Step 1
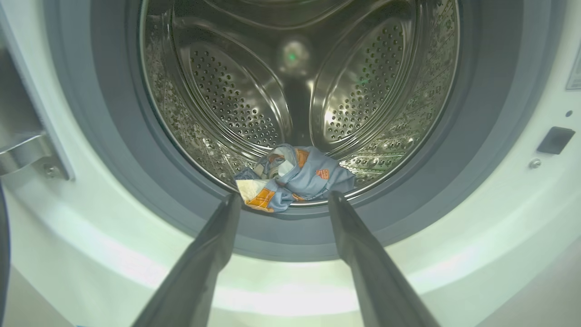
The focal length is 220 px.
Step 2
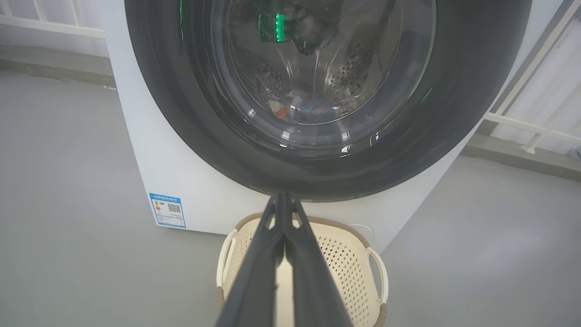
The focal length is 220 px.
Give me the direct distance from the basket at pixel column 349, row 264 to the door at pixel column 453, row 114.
14.2 inches
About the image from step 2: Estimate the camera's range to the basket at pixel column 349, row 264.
19.1 inches
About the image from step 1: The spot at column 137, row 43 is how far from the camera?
6.5 inches
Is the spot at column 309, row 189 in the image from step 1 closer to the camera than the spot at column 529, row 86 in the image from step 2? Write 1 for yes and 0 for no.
1
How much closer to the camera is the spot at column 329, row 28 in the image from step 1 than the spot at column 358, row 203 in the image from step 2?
2.9 inches
